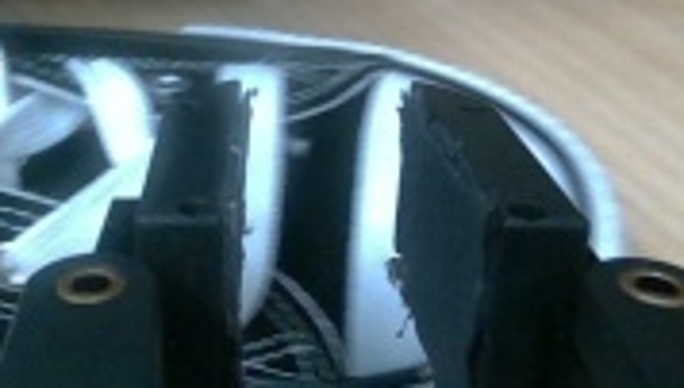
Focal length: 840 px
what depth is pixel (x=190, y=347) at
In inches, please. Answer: 3.1
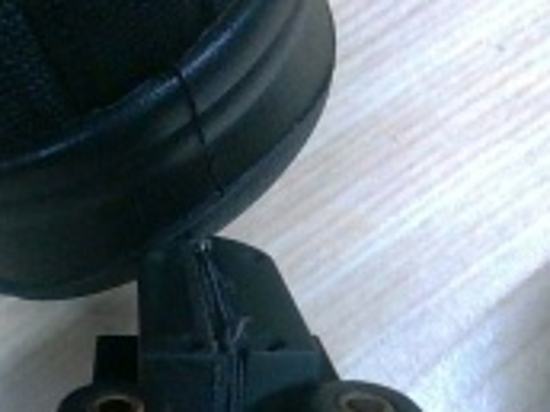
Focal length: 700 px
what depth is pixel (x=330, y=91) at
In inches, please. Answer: 5.7
